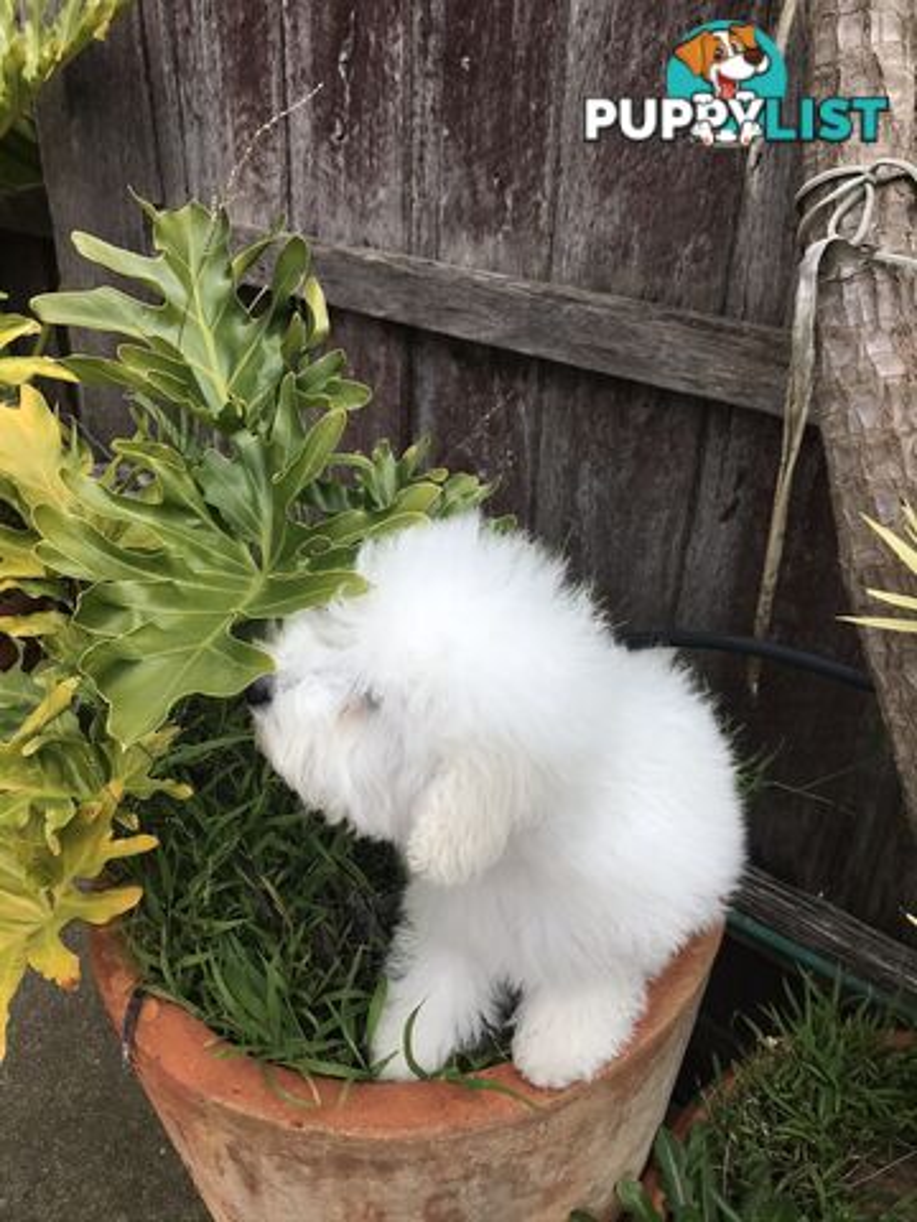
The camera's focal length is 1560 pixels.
In the actual world, the weathered fence board at column 564, row 324 is how far from the black hose at column 747, row 650? -> About 25.9 centimeters, straight-line.
For this image, determine the depth of the spot at column 360, row 729. -> 76.4 centimeters, roughly.
What's the difference between how far the black hose at column 747, row 650 is and how far the white puppy at column 508, row 790 is from the camera? -> The gap is 27.1 centimeters.
How far is the spot at column 360, row 729 to the white puppy at column 508, row 790? -> About 8.2 centimeters.
Find the distance between the weathered fence board at column 564, row 324 and the camera. -> Looks like 107.2 centimeters.
I want to know how far the spot at column 551, row 747 is from the camera. -> Roughly 74.2 centimeters.
Find the distance between the spot at column 859, row 248 and the camera. -> About 80.1 centimeters from the camera.
For this image, determine the depth of the spot at column 701, row 416. -> Maybe 105.3 centimeters.
